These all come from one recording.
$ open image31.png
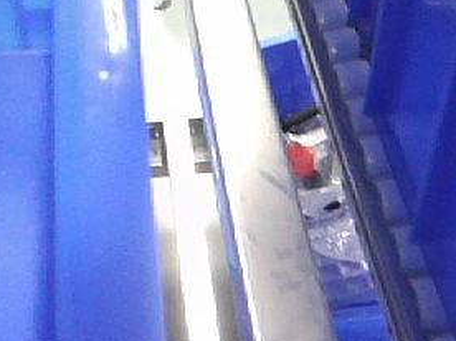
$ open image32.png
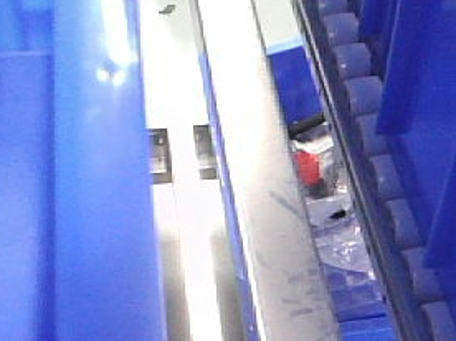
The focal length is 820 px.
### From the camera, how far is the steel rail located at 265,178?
44.0 centimeters

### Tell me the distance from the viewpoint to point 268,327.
37.2 centimeters

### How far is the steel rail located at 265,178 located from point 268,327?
9.5 centimeters

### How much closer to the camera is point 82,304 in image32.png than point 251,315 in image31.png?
24.4 centimeters

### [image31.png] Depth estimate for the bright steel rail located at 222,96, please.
46.8 centimeters

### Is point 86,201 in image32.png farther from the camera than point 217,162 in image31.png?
nope

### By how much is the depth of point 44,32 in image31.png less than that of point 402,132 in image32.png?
15.0 centimeters

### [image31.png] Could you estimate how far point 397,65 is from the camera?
44.6 centimeters

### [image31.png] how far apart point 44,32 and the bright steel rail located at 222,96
15.0 centimeters

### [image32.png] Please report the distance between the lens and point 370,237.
47.6 centimeters

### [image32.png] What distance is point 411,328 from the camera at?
42.3 centimeters

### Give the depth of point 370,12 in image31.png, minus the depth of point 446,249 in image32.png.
11.1 centimeters

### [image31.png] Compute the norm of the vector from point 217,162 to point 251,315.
9.2 centimeters

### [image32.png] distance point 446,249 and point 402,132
10.1 centimeters

